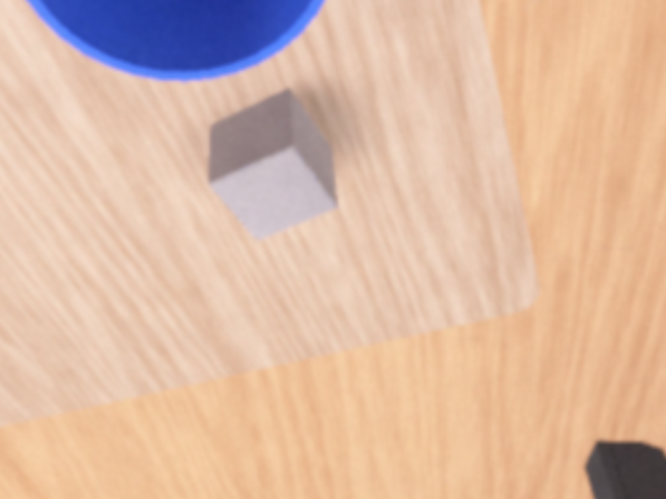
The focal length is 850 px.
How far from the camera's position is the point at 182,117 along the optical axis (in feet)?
1.18

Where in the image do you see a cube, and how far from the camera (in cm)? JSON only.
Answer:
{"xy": [271, 165], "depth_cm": 33.2}

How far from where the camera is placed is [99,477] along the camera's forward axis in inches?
22.84

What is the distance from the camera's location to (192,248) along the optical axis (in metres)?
0.42

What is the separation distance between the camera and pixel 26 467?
1.853 feet

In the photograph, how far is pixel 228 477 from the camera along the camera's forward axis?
0.59m

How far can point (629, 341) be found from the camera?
504 millimetres
